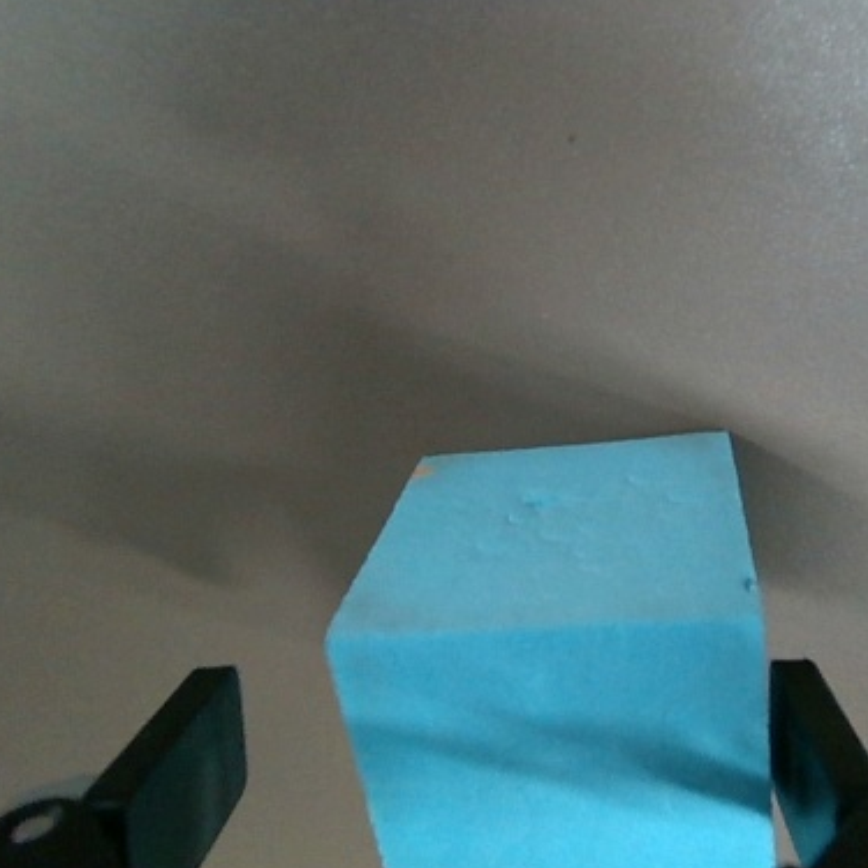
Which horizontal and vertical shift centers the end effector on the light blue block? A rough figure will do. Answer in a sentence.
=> To point right at the light blue block, I need to shift 1 cm to the right and 2 cm up.
